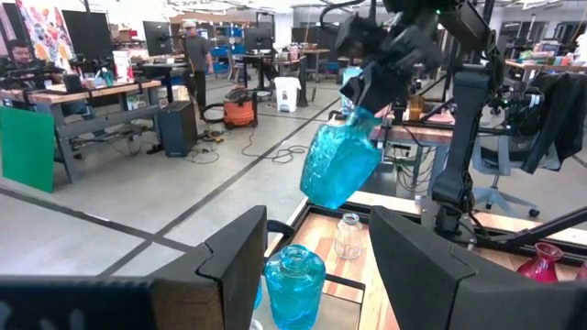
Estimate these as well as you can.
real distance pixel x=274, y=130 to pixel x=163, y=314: 463 centimetres
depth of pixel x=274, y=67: 571 centimetres
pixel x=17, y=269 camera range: 182 centimetres
